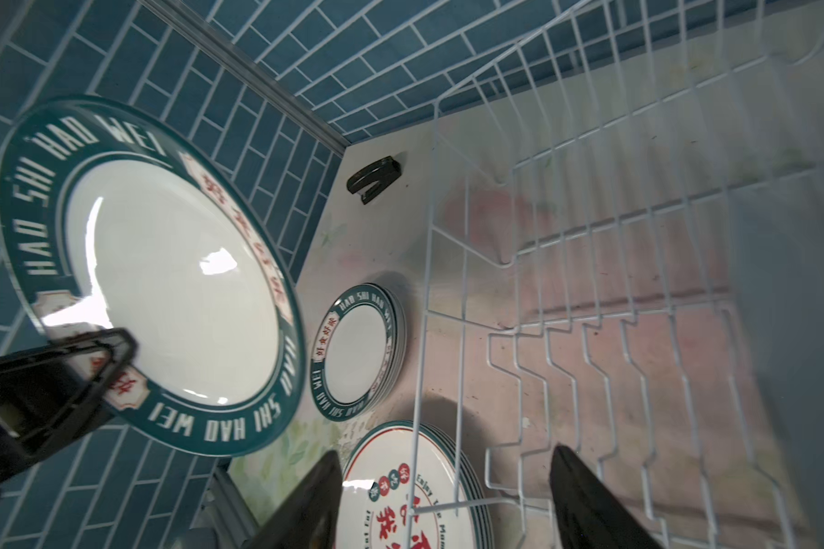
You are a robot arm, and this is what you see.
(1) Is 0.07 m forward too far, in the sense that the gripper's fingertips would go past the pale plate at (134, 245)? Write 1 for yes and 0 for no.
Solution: 0
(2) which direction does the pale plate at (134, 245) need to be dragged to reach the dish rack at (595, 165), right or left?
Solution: right
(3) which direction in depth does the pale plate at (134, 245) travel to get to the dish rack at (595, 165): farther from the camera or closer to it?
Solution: farther
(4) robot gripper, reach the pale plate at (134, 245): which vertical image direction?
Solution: up
